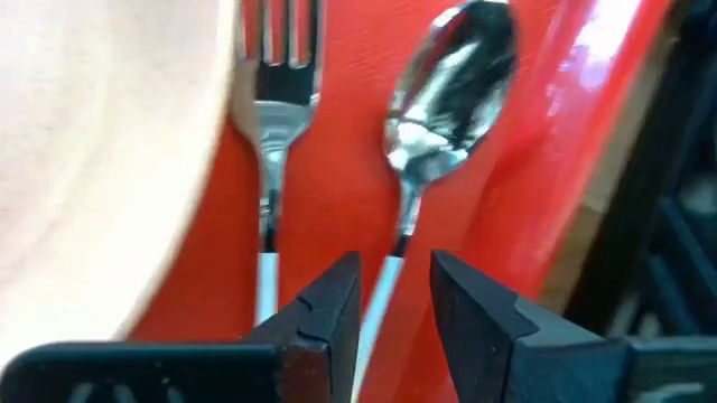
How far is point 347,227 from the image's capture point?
0.372 feet

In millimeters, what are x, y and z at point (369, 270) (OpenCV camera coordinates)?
(1, 21, 116)

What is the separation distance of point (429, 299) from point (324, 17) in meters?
0.093

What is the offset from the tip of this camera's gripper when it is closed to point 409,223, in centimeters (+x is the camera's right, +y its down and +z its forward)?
(0.3, -1.2, 0.5)

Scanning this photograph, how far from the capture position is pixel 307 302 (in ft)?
0.234

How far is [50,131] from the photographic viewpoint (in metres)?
0.093

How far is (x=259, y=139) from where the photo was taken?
0.100 meters

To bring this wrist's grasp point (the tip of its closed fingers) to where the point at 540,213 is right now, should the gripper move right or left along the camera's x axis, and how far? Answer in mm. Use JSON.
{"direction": "right", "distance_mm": 44}

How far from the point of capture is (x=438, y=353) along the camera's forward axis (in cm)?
11.6

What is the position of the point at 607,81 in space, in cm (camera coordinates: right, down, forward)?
(7.3, -3.7, 10.9)

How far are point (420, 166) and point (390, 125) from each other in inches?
0.58

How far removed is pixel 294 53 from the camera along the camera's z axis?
99 millimetres

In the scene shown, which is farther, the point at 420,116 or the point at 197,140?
the point at 420,116

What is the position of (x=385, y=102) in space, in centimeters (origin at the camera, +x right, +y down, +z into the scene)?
(0.6, -3.0, 11.0)

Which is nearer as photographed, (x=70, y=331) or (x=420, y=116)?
(x=70, y=331)

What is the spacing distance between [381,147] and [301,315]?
2.41 inches

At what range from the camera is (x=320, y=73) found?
103 millimetres

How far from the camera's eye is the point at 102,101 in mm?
94

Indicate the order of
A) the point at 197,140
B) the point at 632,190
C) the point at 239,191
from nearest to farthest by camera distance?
the point at 197,140, the point at 239,191, the point at 632,190

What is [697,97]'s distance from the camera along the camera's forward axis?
11.9cm

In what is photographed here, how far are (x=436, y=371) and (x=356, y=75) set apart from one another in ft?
0.311

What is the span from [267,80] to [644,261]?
0.134m

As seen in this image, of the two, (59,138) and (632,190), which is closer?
(59,138)

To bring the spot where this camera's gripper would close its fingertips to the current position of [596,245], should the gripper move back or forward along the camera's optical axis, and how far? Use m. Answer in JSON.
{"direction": "forward", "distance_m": 0.020}

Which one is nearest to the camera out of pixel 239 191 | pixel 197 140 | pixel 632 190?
pixel 197 140

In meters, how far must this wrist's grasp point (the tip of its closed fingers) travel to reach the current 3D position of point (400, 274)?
0.009
